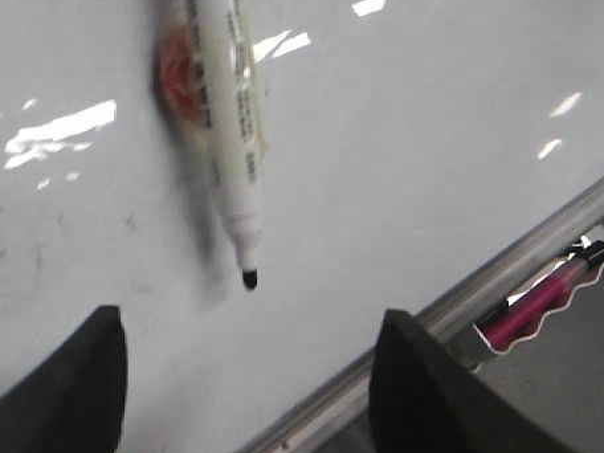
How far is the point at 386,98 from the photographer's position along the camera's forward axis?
0.775 ft

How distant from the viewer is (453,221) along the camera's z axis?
0.28m

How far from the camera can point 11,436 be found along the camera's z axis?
0.238 feet

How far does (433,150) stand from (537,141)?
7.6 cm

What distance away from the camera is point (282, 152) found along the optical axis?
21.0 centimetres

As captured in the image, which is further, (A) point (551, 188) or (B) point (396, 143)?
(A) point (551, 188)

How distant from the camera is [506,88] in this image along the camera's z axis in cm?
28.9

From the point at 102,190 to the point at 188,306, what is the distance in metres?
0.05

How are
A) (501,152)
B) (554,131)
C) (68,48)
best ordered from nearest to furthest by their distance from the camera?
(68,48) → (501,152) → (554,131)

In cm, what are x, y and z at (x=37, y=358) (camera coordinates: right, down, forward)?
(-7.0, 3.5, 17.3)

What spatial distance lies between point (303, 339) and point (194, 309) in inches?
1.85

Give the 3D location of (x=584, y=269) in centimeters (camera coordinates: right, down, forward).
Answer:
(22.6, 3.3, 55.2)

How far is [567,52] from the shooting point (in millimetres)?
315

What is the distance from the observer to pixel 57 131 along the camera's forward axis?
16.4 centimetres

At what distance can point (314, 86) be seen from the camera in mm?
213

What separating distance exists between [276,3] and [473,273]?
0.528 ft

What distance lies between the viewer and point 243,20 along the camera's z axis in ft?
0.55

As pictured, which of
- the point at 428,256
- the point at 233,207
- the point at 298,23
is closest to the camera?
the point at 233,207

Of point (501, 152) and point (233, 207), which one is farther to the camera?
point (501, 152)

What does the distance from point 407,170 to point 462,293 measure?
0.235ft

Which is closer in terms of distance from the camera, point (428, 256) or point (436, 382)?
point (436, 382)

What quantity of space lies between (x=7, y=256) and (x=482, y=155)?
7.92 inches

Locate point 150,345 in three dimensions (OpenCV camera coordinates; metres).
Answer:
(-0.045, 0.035, 0.193)
